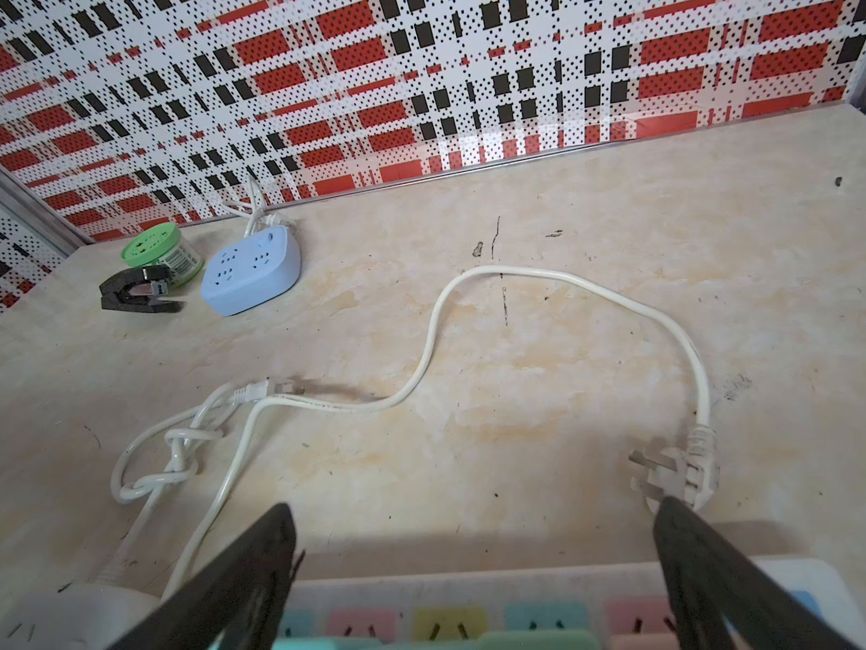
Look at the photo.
<question>If a robot that mixes up left and right were told to grab the one on the right in this view, which of the plug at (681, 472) or the power strip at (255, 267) would it grab?</question>
<answer>the power strip</answer>
<question>Which way, left or right, would the power strip travel in the picture if someone kicked it straight at the plug?</question>
<answer>right</answer>
<question>Turn the image a quarter turn counterclockwise. Which of the plug or the power strip would then be further left?</question>
<answer>the power strip</answer>
<question>If the two objects were actually the same size, which would look smaller in the image, the plug or the power strip?</question>
<answer>the power strip</answer>
